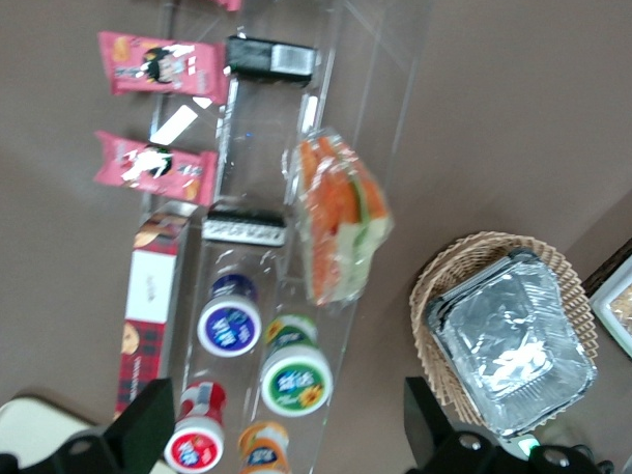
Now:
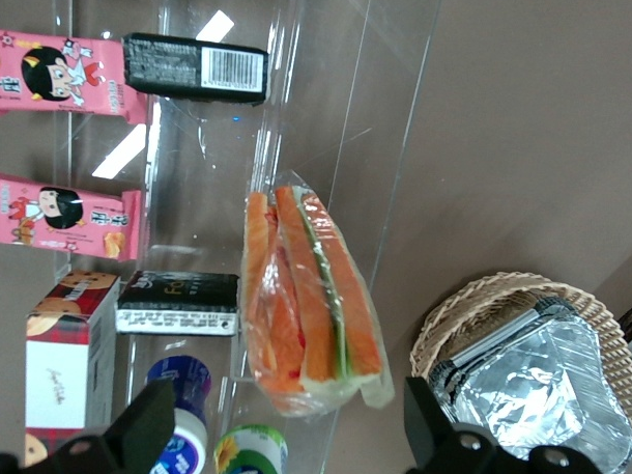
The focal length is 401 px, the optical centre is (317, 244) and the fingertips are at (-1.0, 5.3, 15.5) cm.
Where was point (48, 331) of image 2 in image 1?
[149, 244]
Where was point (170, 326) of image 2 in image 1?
[239, 235]
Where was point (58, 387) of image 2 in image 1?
[151, 288]
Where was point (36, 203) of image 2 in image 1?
[142, 156]
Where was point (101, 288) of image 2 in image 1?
[179, 223]
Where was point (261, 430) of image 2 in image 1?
[300, 316]
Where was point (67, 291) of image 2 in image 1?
[157, 222]
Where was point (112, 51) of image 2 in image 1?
[203, 50]
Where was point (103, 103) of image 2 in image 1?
[193, 86]
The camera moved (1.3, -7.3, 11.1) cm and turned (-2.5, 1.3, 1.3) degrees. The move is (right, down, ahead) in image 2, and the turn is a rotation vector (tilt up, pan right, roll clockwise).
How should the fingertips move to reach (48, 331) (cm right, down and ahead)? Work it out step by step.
Match in image 1: (149, 244)
Lens distortion: small
Without the rotation = (149, 244) rotated by (2.5, -1.3, -1.3) degrees = (138, 230)
Disparity in y = 230 - 331 = -101 px
Pixels from centre = 230 - 244 = -14 px
Depth = (focal length * move down - pixels from centre * move ahead) / disparity = (401 * (-7.3) - (-14) * 11.1) / (-101) = (-2927.3 - (-155.4)) / (-101) = -2771.9 / (-101) = 27.4 cm
Right of the camera: about -18.6 cm
Down from the camera: about 6.1 cm
From the fingertips = (right, down, depth) - fingertips = (-18.6, 6.1, 27.4) - (-1.0, 5.3, 15.5) = (-17.6, 0.8, 11.9) cm
Between the fingers? no
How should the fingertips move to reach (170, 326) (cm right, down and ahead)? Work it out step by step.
Match in image 1: (239, 235)
Lens distortion: small
Without the rotation = (239, 235) rotated by (2.5, -1.3, -1.3) degrees = (229, 219)
Disparity in y = 219 - 326 = -107 px
Pixels from centre = 219 - 244 = -25 px
Depth = (focal length * move down - pixels from centre * move ahead) / disparity = (401 * (-7.3) - (-25) * 11.1) / (-107) = (-2927.3 - (-277.5)) / (-107) = -2649.8 / (-107) = 24.8 cm
Right of the camera = (x - centre x) * depth / focal length = (170 - 317) * 24.8 / 401 = -9.1 cm
Down from the camera = (y - centre y) * depth / focal length = (326 - 244) * 24.8 / 401 = 5.1 cm
From the fingertips = (right, down, depth) - fingertips = (-9.1, 5.1, 24.8) - (-1.0, 5.3, 15.5) = (-8.1, -0.2, 9.3) cm
Between the fingers? no
